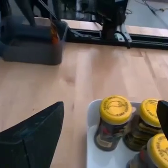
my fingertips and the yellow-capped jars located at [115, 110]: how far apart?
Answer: 122 millimetres
